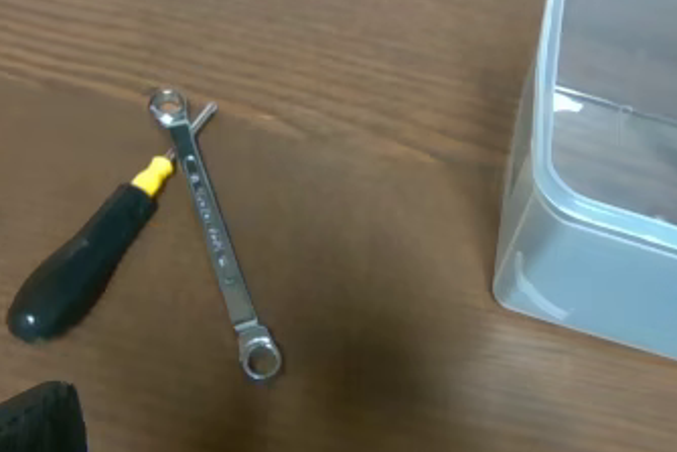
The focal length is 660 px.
**Question:** If this photo were mirrored left-to-right, would the slim silver wrench at (260, 353) then appear to the left of the screwdriver at (61, 290)?
**Answer:** Yes.

**Question:** With x counting up from the image's left edge, would assigning the screwdriver at (61, 290)'s x to the slim silver wrench at (260, 353) by mistake give an x that is too small or too large?
**Answer:** Too small.

